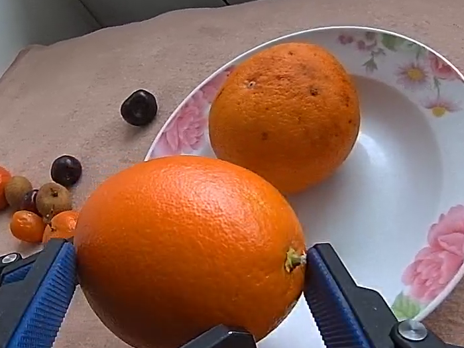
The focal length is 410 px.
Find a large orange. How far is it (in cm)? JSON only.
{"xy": [188, 245], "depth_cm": 9.8}
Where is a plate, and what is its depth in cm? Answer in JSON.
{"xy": [406, 209], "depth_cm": 16.2}
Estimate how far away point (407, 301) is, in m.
0.12
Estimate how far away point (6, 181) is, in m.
0.34
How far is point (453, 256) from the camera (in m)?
0.12
